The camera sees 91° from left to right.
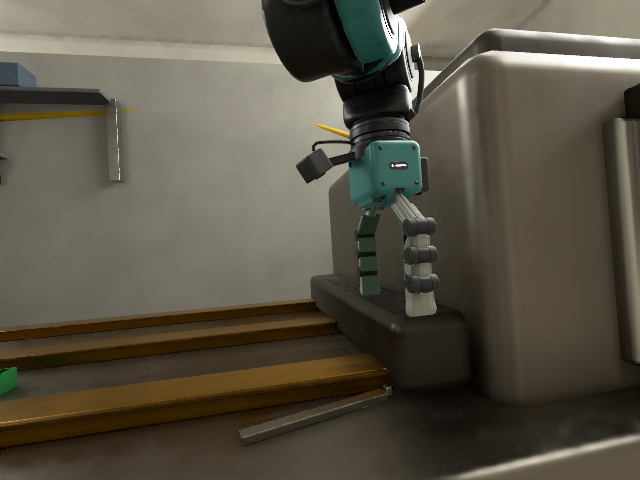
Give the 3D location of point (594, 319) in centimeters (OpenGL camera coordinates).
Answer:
(33.1, -9.6, -37.8)

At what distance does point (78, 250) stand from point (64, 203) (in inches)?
12.33

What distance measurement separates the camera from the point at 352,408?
36.7cm

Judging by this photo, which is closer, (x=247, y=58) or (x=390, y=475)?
(x=390, y=475)

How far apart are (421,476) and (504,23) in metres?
3.81

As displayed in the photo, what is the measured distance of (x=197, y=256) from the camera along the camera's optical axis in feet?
7.03

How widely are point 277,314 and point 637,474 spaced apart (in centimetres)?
77.9

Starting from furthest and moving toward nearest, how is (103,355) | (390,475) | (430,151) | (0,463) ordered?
(103,355)
(430,151)
(0,463)
(390,475)

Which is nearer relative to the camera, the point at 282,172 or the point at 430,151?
the point at 430,151

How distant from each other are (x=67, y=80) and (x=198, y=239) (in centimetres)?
131.4

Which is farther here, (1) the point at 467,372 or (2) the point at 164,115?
(2) the point at 164,115

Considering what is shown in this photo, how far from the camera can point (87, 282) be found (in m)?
2.02

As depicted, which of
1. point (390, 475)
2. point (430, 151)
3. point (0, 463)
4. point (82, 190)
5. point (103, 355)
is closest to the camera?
point (390, 475)

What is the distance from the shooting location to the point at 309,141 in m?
2.31

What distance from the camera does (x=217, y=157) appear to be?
7.182 feet

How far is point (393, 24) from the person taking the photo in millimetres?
238

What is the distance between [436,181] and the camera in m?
0.45

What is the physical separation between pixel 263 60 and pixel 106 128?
5.344 ft

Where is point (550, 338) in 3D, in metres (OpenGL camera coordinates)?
(0.269, -0.115, -0.366)

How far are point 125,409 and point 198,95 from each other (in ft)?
7.46

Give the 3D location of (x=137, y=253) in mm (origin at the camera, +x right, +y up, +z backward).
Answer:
(-1210, -90, -2076)

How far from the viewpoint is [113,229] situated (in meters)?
2.05

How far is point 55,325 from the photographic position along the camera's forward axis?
84.8 cm
